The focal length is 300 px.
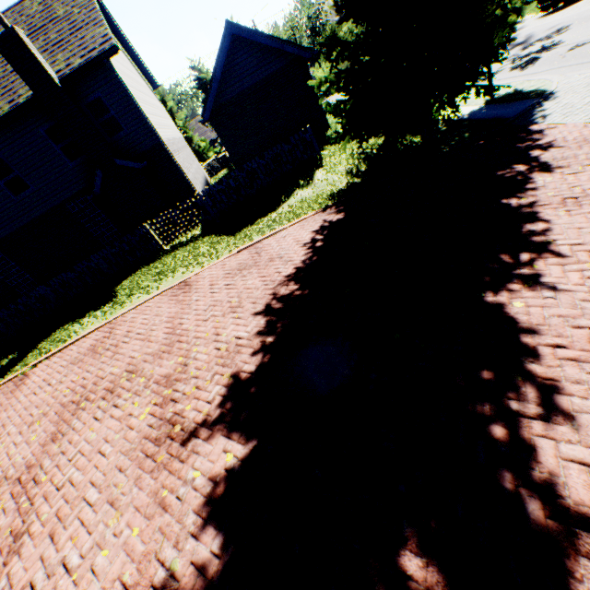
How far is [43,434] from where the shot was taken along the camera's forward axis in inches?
234

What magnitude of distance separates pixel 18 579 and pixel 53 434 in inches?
104

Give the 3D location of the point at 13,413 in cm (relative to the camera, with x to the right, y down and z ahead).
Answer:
(-703, 296, 736)

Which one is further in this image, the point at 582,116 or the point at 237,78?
the point at 237,78

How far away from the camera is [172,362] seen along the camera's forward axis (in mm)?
5984

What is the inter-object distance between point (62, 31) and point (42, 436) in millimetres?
16379

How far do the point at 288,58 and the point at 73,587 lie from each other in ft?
56.9

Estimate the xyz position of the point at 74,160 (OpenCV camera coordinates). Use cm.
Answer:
(-995, -604, 1329)

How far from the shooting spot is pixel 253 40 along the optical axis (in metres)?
12.4

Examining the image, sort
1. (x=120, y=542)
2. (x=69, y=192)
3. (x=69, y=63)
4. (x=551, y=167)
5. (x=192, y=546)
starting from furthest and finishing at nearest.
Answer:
(x=69, y=192)
(x=69, y=63)
(x=551, y=167)
(x=120, y=542)
(x=192, y=546)

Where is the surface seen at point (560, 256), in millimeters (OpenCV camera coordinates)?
(3951, -568, 4383)

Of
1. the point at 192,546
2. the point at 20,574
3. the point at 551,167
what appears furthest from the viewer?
the point at 551,167

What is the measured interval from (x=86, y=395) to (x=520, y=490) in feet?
24.8

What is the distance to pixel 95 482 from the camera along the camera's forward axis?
435cm

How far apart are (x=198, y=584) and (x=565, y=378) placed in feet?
13.6

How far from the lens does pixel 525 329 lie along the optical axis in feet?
11.9

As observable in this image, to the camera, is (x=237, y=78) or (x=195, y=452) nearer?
(x=195, y=452)

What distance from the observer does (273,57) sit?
43.4 ft

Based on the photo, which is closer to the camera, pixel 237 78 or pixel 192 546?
pixel 192 546

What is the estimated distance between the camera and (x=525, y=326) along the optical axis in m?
3.65

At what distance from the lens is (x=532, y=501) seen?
7.83 feet

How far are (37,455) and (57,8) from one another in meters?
18.5

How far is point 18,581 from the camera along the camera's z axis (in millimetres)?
3625
